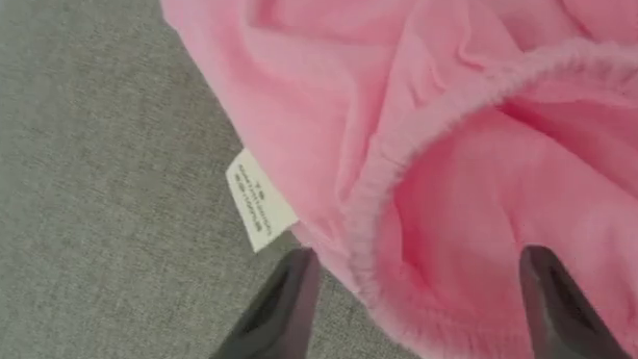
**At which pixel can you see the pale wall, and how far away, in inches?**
I'd need a view that shows the pale wall, and this one doesn't.

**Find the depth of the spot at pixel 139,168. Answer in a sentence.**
The spot at pixel 139,168 is at a depth of 8.2 in.

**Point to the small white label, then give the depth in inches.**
258,198, 7.0 in

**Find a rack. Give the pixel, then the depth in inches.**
I can't spot any rack.

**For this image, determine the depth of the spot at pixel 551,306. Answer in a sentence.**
The spot at pixel 551,306 lies at roughly 3.1 in from the camera.

